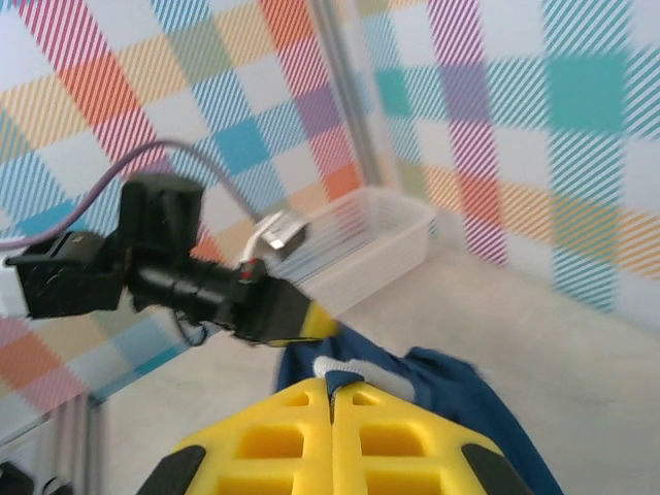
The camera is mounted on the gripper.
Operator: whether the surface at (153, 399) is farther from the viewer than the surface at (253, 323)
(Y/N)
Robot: Y
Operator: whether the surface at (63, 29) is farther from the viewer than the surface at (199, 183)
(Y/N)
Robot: Y
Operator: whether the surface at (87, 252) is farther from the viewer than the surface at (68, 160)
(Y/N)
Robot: N
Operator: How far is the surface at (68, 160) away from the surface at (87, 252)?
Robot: My estimate is 15.0 inches.
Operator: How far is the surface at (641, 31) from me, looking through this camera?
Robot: The depth is 14.5 inches.
